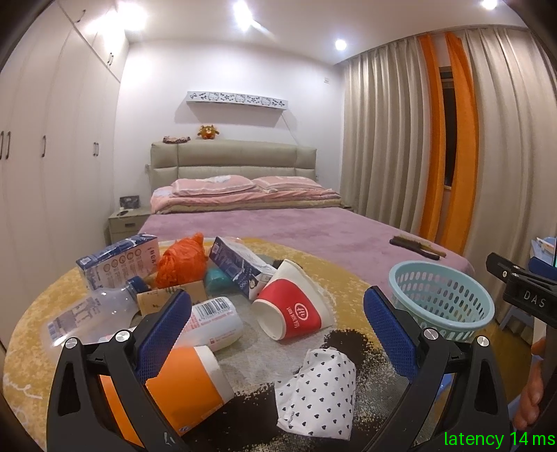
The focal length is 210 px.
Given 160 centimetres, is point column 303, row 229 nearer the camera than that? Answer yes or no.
yes

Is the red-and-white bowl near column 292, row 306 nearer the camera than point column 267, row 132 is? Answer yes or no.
yes

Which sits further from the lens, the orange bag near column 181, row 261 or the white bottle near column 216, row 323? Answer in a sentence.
It's the orange bag.

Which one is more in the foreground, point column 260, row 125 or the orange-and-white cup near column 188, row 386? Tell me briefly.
the orange-and-white cup near column 188, row 386

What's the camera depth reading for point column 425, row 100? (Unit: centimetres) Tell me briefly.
About 138 centimetres.

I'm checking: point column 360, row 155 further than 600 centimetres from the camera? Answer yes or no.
no

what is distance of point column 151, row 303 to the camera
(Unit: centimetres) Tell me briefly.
Looks like 20 centimetres.

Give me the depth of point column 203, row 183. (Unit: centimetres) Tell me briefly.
Somewhere near 166 centimetres.

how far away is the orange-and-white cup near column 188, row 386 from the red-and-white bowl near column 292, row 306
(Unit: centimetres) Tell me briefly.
About 14 centimetres, straight-line.

